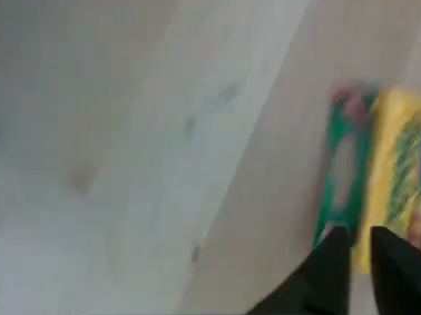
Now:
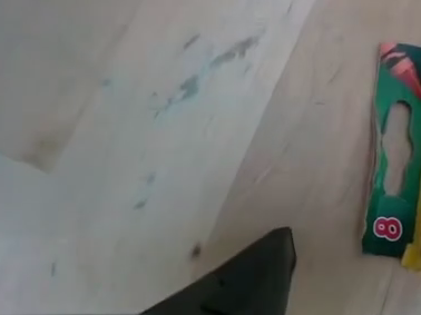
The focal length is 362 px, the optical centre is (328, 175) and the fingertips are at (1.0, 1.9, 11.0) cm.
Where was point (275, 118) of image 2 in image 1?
[258, 142]
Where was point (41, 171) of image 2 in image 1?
[81, 193]
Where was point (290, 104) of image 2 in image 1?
[271, 126]
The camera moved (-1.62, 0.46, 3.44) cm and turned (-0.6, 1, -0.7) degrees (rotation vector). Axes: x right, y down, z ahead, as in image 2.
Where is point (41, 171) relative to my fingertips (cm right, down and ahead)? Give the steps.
Same point in image 1: (81, 193)
Lens distortion: small
With the camera's turn undone = (81, 193) rotated by (0.6, -1, 0.7) degrees = (72, 186)
Disparity in x = 72 − 41 = 31 px
Pixels from centre = 72 − 328 = -256 px
Depth = (focal length × move right − pixels from centre × move ahead) / disparity = (362 × (-1.62) − (-256) × 3.44) / 31 = (-586.44 − (-880.64)) / 31 = 294.2 / 31 = 9.5 cm
Right of the camera = (x − centre x) × depth / focal length = (41 − 328) × 9.5 / 362 = -7.5 cm
Down from the camera = (y − centre y) × depth / focal length = (171 − 175) × 9.5 / 362 = -0.1 cm
Offset = (right, down, depth) − fingertips = (-7.5, -0.1, 9.5) − (1.0, 1.9, 11.0) = (-8.5, -2.0, -1.5) cm
If I closed now, would that point be between the fingertips? no
